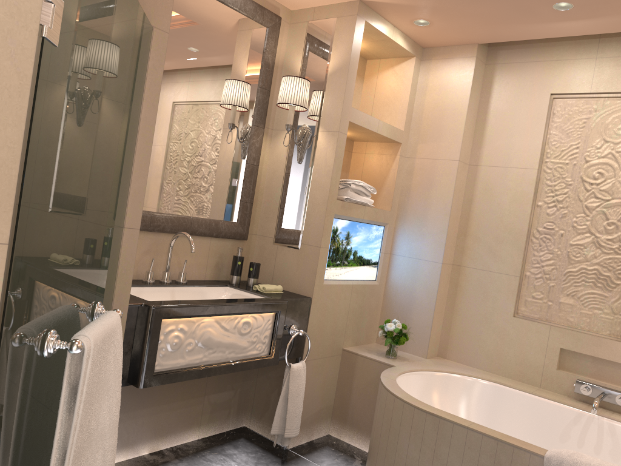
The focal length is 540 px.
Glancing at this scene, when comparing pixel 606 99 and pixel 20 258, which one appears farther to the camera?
pixel 606 99

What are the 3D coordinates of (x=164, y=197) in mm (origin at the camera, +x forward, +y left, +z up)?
(2686, 731, 177)

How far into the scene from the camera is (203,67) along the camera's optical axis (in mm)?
2762

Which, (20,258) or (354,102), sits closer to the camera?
(20,258)

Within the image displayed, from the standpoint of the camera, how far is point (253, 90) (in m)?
3.05

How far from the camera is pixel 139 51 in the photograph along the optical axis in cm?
247

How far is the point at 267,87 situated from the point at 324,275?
3.71 ft

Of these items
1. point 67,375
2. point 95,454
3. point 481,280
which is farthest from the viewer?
point 481,280

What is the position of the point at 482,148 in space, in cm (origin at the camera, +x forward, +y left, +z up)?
(337, -108, 53)

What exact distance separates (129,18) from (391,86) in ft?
5.68

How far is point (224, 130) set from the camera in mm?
2927

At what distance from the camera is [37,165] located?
247 centimetres

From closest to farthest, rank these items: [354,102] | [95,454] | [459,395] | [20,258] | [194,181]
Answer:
[95,454]
[20,258]
[194,181]
[459,395]
[354,102]

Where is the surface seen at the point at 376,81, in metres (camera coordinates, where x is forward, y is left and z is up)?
(3.63, -0.45, 1.02)

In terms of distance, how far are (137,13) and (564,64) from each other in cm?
235

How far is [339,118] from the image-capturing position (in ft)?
9.65

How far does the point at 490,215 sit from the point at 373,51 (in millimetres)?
1288

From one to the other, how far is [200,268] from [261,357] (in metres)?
0.64

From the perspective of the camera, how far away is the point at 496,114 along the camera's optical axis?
333 cm

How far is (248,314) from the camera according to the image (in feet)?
8.37

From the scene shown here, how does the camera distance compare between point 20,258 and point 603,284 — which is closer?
point 20,258

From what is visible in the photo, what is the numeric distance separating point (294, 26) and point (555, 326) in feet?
7.55

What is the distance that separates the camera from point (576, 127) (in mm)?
3061
